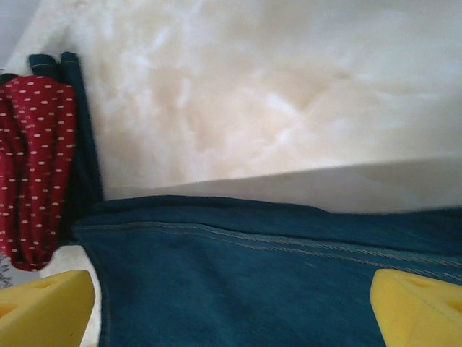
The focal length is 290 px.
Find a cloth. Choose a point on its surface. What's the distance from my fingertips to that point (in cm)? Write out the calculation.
Where the fingertips would meet: at (233, 284), depth ≈ 9.3 cm
Cloth: at (37, 105), depth ≈ 28.8 cm
Ahead = object depth − fingertip depth = 28.8 − 9.3 = 19.5 cm
Right of the fingertips ≈ -19.9 cm
Down from the fingertips ≈ -10.8 cm
Distance = √(ahead² + right² + down²) = √(19.5² + (-19.9)² + (-10.8)²) = 29.9 cm
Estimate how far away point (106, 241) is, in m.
0.282
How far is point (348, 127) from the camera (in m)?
0.148
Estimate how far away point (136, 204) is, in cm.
26.8
